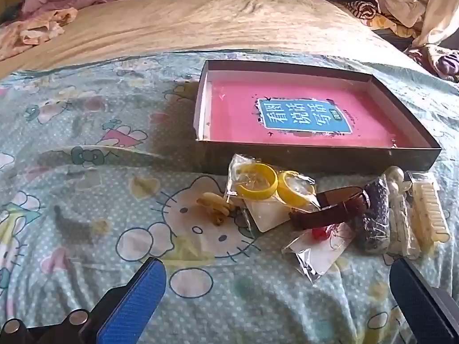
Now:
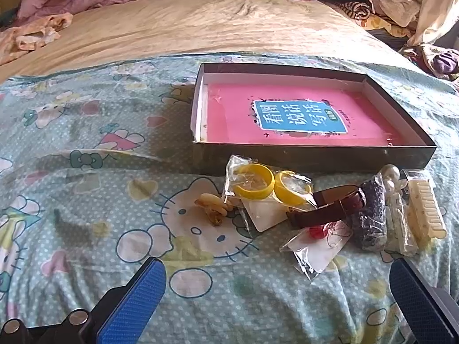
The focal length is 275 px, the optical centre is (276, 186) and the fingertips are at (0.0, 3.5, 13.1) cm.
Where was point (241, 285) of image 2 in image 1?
[242, 285]
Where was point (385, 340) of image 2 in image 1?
[385, 343]
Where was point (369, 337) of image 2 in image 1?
[369, 340]
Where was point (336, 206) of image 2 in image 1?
[339, 207]
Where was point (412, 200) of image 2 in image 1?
[416, 202]
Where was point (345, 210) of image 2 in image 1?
[348, 212]
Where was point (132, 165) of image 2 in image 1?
[134, 162]
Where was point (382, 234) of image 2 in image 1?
[385, 237]
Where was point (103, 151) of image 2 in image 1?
[105, 147]
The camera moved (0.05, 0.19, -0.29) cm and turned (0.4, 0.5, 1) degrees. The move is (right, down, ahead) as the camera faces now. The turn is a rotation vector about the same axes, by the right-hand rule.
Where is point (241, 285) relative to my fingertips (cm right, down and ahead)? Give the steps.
Same point in image 1: (242, 285)
Lens distortion: small
Corrected for the turn = (242, 285) rotated by (-0.4, -0.5, -1) degrees = (241, 288)
Disparity in y = 288 - 285 = 3 px, too small to triangulate
Depth ≈ 20.7 cm
Right of the camera ≈ -2.7 cm
Down from the camera ≈ 7.8 cm
From the fingertips = (right, down, depth) - fingertips = (-2.7, 7.8, 20.7) - (0.0, 3.5, 13.1) = (-2.7, 4.3, 7.6) cm
Between the fingers? no
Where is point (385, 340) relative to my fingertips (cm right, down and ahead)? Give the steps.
Same point in image 1: (385, 343)
Lens distortion: too large to triangulate
Depth ≈ 20.7 cm
Right of the camera ≈ 9.9 cm
Down from the camera ≈ 14.0 cm
From the fingertips = (right, down, depth) - fingertips = (9.9, 14.0, 20.7) - (0.0, 3.5, 13.1) = (9.9, 10.5, 7.6) cm
Between the fingers? no
